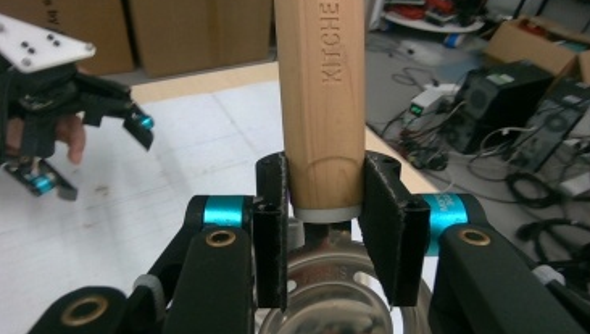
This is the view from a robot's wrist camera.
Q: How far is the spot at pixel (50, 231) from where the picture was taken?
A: Roughly 0.38 m.
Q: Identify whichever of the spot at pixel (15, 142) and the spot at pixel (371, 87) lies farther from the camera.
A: The spot at pixel (371, 87) sits farther back.
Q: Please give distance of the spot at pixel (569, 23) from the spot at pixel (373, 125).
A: 2.07 m or so.
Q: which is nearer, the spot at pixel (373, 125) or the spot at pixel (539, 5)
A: Going with the spot at pixel (373, 125).
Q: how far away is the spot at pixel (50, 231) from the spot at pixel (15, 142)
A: Somewhere around 0.11 m.
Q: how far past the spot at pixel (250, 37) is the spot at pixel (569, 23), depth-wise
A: 0.65 m more distance.
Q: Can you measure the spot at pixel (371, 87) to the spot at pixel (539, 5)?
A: Estimated: 1.83 m.
